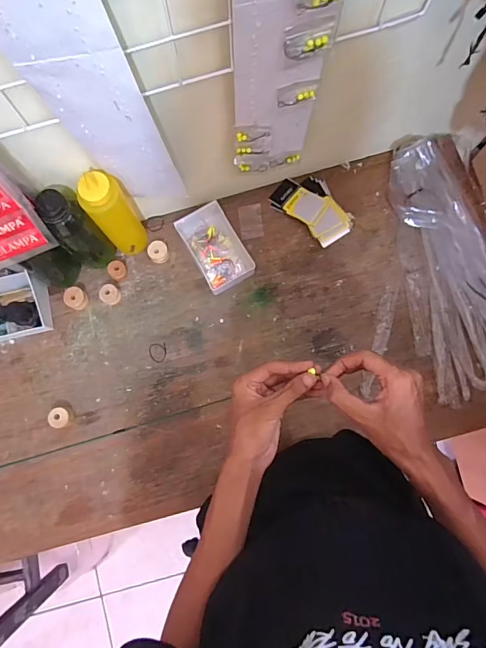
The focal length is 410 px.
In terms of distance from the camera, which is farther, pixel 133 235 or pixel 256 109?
pixel 133 235

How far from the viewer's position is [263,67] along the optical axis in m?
0.438

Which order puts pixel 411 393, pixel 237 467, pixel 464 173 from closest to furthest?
pixel 411 393 → pixel 237 467 → pixel 464 173

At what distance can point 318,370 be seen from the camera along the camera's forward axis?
445 millimetres

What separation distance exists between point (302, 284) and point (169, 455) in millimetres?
357

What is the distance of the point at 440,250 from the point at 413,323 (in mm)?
126

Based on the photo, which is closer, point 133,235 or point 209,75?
point 209,75

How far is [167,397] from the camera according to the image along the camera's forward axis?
2.186ft

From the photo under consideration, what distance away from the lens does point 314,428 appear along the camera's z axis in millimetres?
657

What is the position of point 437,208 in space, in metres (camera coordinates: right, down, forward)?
(0.309, -0.183, 0.670)

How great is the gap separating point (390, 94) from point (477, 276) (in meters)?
0.303

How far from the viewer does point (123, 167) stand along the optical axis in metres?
0.546

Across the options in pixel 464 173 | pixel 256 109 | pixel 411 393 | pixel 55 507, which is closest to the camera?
pixel 411 393

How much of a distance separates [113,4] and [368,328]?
21.04 inches

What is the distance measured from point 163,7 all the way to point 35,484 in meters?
0.664

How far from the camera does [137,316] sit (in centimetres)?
68.8

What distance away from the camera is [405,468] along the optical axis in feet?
1.286

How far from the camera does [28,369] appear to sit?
2.220 ft

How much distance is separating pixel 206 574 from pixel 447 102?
2.405ft

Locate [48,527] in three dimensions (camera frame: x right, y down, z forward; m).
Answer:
(-0.315, 0.330, 0.635)

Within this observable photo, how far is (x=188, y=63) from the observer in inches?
16.89

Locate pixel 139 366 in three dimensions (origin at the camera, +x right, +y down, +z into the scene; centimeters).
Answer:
(-17.7, 7.3, 67.5)

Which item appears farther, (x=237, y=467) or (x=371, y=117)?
(x=371, y=117)
